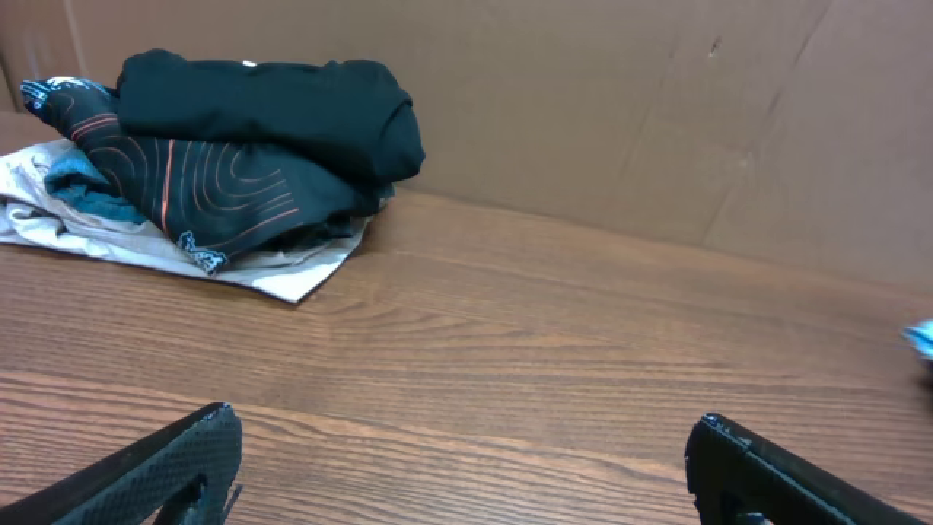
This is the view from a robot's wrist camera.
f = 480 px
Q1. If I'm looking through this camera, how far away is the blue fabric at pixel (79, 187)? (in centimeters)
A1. 34.9

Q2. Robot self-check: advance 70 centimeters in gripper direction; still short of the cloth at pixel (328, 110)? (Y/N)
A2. N

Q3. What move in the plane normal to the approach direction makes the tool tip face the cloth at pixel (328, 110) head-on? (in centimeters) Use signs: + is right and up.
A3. (-11.3, +1.5)

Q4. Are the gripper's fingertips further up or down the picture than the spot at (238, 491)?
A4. up

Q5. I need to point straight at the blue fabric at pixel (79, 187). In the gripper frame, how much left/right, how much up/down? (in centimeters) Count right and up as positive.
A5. (-28.9, -3.0)

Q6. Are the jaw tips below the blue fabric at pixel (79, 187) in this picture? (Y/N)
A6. Y

